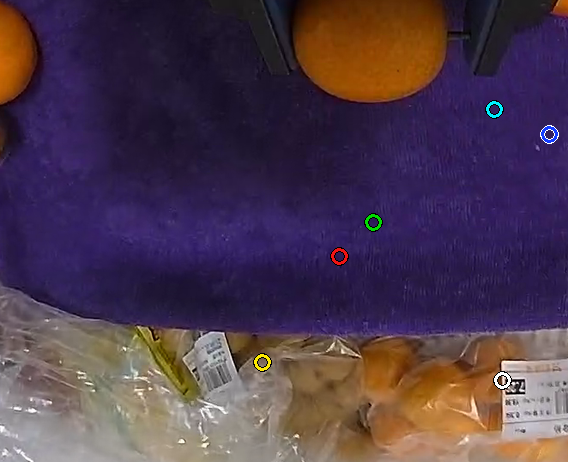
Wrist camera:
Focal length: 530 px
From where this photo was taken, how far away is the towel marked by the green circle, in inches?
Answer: 7.7
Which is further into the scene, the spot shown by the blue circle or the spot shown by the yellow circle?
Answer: spot shown by the yellow circle
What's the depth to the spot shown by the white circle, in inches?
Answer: 8.3
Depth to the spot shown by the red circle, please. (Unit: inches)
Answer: 8.1
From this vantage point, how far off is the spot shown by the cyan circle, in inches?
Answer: 5.9
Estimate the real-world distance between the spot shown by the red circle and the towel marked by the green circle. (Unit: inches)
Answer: 0.8
